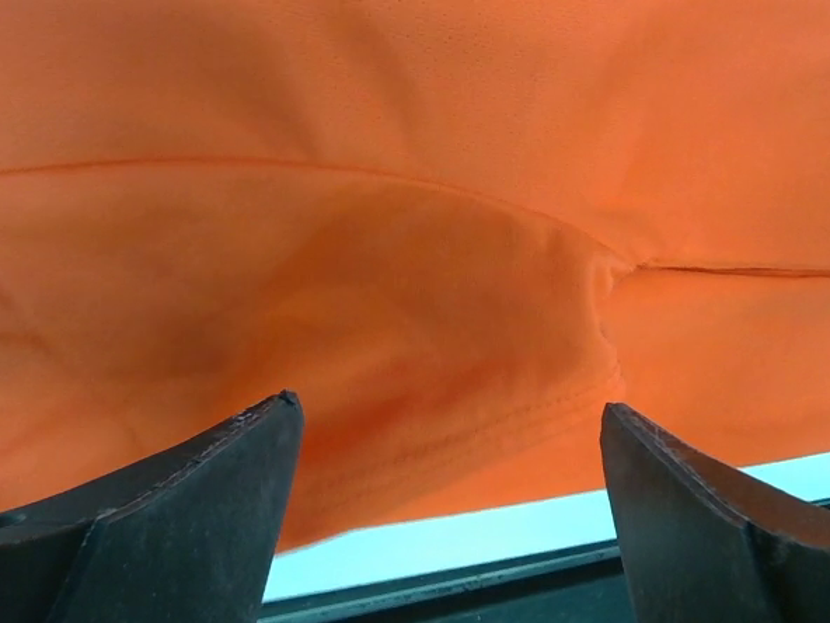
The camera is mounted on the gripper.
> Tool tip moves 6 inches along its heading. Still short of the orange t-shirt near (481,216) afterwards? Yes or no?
no
